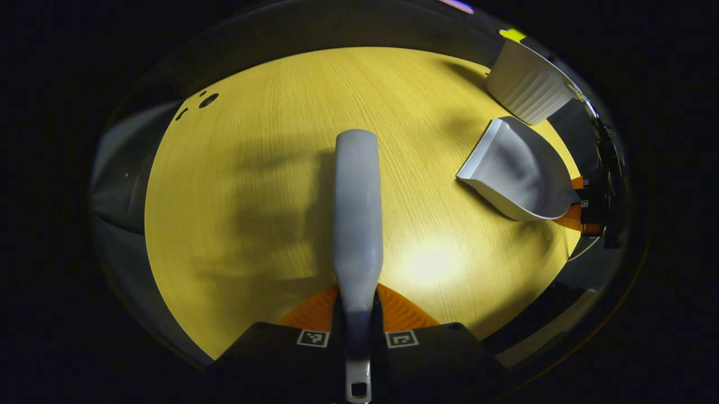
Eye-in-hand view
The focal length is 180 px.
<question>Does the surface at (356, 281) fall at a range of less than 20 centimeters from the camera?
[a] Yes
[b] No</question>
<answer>a</answer>
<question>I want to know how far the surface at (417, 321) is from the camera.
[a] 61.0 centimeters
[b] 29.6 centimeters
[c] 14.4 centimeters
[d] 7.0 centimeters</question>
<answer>d</answer>
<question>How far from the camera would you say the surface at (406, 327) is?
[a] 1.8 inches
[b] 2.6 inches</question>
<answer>b</answer>
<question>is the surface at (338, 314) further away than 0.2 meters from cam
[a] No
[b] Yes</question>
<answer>a</answer>
